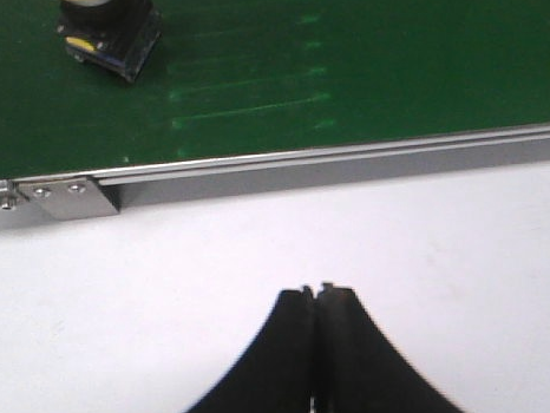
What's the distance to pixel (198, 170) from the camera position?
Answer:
around 12 in
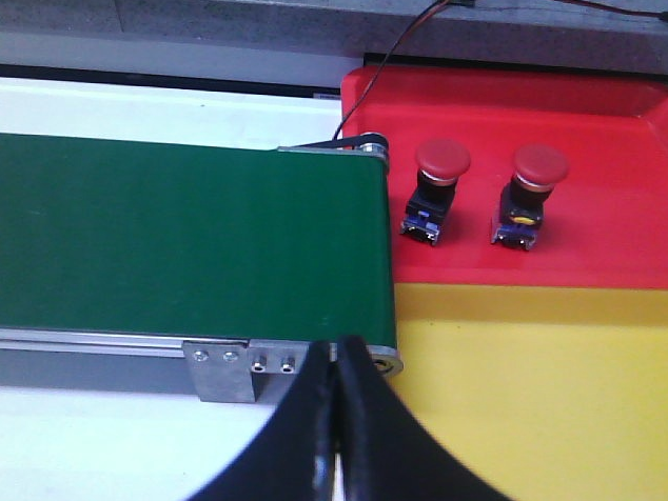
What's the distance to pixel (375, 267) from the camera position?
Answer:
around 12 in
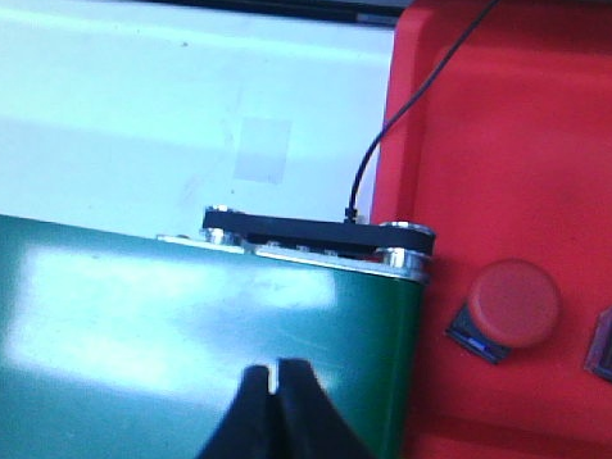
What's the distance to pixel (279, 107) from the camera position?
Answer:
around 15 in
